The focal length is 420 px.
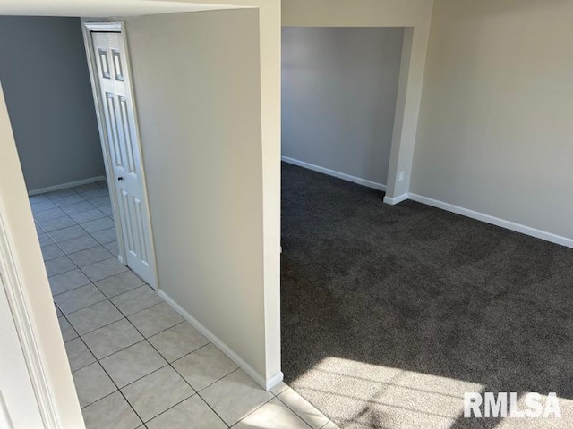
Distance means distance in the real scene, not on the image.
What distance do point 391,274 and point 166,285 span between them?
6.26 ft

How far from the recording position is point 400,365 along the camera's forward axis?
2.69 metres

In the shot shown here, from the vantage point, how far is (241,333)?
8.52ft

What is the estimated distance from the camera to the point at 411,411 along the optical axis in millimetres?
2371

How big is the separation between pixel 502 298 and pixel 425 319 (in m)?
0.76

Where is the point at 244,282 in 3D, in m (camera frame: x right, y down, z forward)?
(-0.24, 0.39, 2.42)

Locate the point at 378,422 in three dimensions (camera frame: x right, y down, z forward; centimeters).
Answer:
(50, 114, 230)

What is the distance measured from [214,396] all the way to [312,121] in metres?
4.70

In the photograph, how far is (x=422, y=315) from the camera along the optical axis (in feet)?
10.3

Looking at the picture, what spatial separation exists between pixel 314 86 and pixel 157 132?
3.82 m

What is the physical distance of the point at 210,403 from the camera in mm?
2402

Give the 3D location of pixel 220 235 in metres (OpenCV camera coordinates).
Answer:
(-0.39, 0.12, 2.48)

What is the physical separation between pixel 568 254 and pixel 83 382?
14.0 feet

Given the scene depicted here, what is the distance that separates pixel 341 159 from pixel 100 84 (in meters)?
3.68

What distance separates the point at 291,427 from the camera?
2260 mm

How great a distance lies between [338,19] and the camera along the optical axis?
3.57 meters

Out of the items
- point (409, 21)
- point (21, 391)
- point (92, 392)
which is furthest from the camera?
point (409, 21)

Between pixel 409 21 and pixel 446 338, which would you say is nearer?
pixel 446 338

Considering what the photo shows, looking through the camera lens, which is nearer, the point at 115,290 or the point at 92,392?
the point at 92,392

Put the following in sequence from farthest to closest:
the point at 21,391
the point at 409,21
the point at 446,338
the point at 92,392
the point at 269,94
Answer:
the point at 409,21 > the point at 446,338 > the point at 92,392 > the point at 269,94 > the point at 21,391

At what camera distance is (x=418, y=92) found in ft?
15.8

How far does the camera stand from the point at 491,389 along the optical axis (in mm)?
2506
